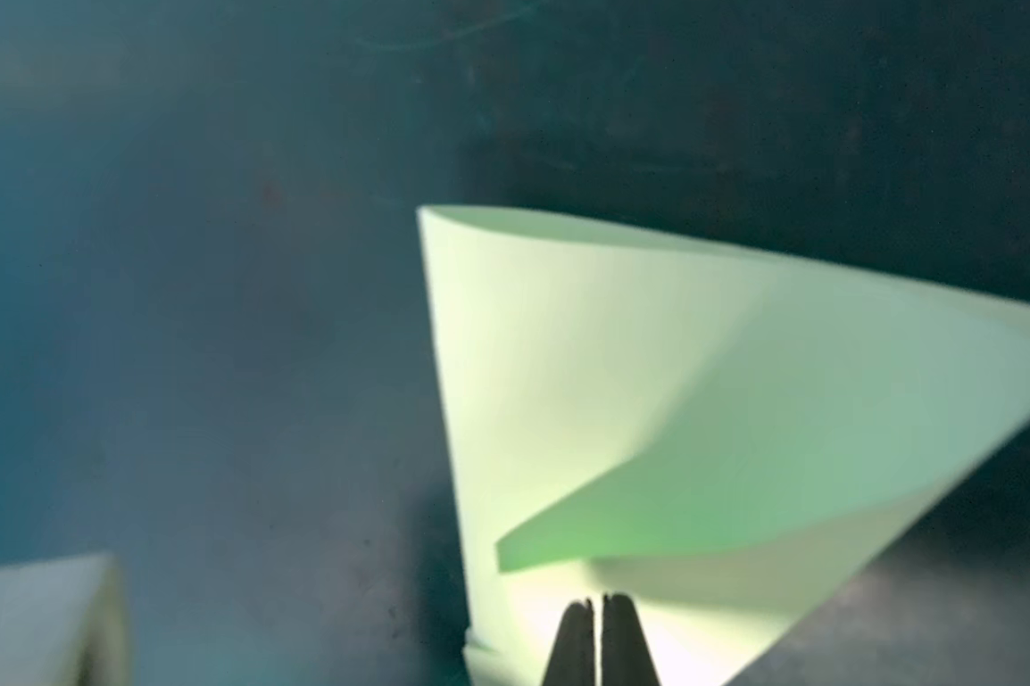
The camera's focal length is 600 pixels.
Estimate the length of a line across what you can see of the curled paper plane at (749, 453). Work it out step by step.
True span ≈ 10.0 cm
Opposite edges: (455, 484), (1025, 424)
Span in pixels = √((1025 - 455)² + (484 - 424)²) = 573 px
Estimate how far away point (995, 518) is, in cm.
8.4
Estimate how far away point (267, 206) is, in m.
0.135
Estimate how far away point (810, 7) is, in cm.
7.6
